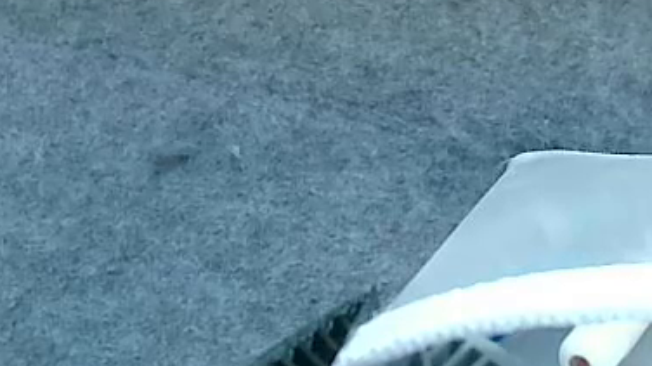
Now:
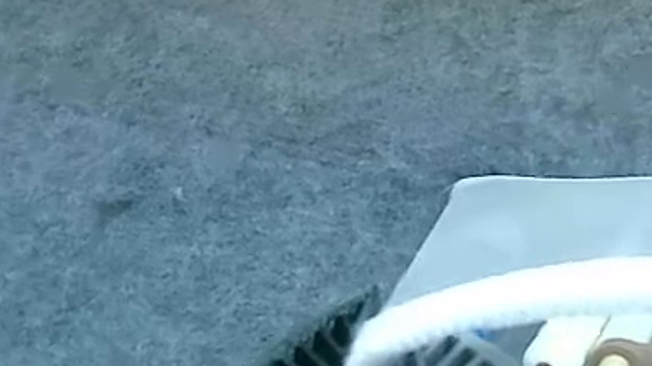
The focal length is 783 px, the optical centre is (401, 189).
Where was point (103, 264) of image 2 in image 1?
[158, 216]
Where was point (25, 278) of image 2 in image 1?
[78, 225]
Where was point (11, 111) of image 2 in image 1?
[73, 57]
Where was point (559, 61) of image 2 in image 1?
[629, 38]
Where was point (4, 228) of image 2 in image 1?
[61, 174]
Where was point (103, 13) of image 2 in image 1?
out of view
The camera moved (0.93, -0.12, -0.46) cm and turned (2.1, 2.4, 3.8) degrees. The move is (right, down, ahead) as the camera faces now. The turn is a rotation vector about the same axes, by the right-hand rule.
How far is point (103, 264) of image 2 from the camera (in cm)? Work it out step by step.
In image 1: (158, 216)
Lens distortion: small
With the camera's turn undone = (158, 216) rotated by (-2.1, -2.4, -3.8) degrees = (124, 263)
Parallax in x = 124 - 103 = 21 px
Pixels from centre = 124 - 401 = -277 px
Depth = (focal length * move right - pixels from centre * move ahead) / parallax = (783 * 0.93 - (-277) * (-0.46)) / 21 = (728.19 - 127.42) / 21 = 600.77 / 21 = 28.6 cm
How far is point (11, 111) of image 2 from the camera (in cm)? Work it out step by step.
In image 1: (73, 57)
Lens distortion: small
With the camera's turn undone = (73, 57) rotated by (-2.1, -2.4, -3.8) degrees = (28, 107)
Parallax in x = 28 - 11 = 17 px
Pixels from centre = 28 - 401 = -373 px
Depth = (focal length * move right - pixels from centre * move ahead) / parallax = (783 * 0.93 - (-373) * (-0.46)) / 17 = (728.19 - 171.58) / 17 = 556.61 / 17 = 32.7 cm
